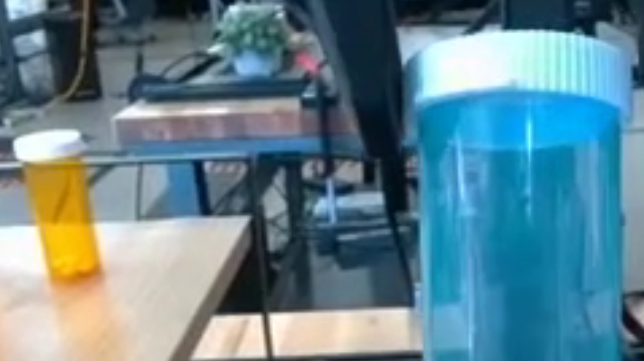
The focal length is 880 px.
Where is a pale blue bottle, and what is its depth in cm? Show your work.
Pixel: (518, 338)
Edges: (424, 335), (618, 335)
Size in pixels = 618 - 424 = 194 px
True size: about 2.1 cm
Distance from the camera = focal length * true size / size in pixels = 880 * 2.1 / 194 = 9.5 cm
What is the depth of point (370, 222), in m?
2.444
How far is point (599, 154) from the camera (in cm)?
9.1
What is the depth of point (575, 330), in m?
0.090
